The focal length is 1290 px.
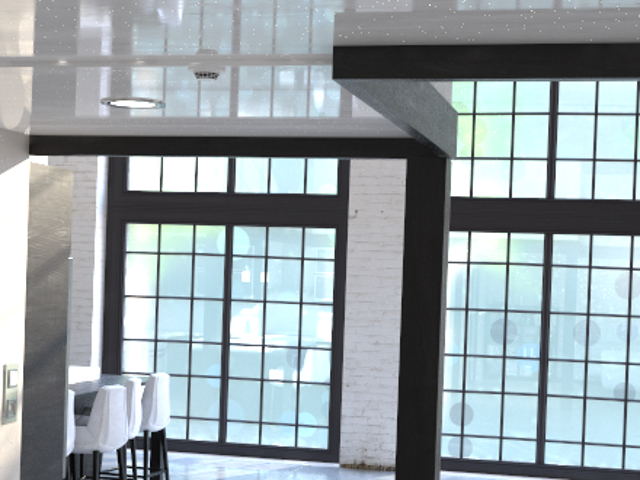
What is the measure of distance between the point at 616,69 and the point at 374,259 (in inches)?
340

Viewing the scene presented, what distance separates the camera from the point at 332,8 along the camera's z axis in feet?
9.25

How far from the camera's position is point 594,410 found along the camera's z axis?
1153 centimetres

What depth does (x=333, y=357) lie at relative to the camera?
1204 cm

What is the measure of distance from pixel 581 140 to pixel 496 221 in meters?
1.04

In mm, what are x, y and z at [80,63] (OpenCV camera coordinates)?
(-670, -493, 3629)

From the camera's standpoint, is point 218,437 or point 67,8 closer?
point 67,8

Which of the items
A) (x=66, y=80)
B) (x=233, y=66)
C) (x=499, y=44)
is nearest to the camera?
(x=499, y=44)

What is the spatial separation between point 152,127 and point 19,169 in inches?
29.1

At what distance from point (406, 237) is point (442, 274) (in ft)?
0.66

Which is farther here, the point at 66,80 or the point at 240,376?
the point at 240,376

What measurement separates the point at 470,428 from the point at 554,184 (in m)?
2.35

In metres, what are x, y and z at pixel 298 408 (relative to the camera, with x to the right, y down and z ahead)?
(-0.20, 1.59, 12.15)

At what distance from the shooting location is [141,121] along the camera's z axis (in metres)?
4.99

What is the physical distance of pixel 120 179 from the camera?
12.6 meters

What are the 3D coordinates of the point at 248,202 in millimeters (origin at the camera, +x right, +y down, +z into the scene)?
(-686, -350, 12288)

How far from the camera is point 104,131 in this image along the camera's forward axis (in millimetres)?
5391

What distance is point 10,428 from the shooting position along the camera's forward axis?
5506mm

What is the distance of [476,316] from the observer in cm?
1180

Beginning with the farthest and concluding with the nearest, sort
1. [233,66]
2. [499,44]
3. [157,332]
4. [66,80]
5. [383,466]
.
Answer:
1. [157,332]
2. [383,466]
3. [66,80]
4. [233,66]
5. [499,44]

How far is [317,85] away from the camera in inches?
154

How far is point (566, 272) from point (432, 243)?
679cm
